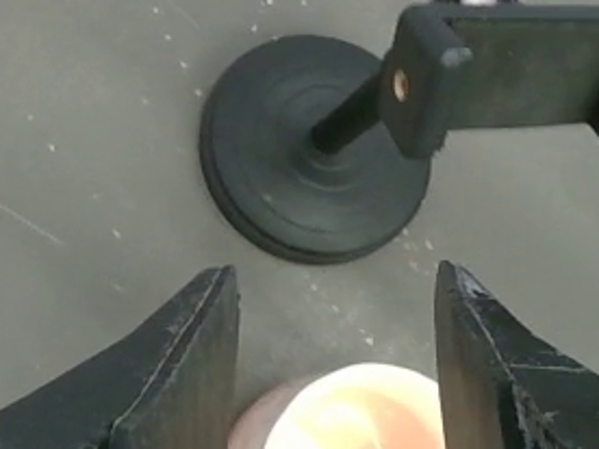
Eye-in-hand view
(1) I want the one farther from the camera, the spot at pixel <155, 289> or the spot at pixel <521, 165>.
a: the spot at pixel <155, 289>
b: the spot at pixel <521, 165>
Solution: b
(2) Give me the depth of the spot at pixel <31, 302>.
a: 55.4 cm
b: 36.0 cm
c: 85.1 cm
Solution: b
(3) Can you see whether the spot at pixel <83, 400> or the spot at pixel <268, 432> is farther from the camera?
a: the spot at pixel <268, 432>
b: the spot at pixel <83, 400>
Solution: a
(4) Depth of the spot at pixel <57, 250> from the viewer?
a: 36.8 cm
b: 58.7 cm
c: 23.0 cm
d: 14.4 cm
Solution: a
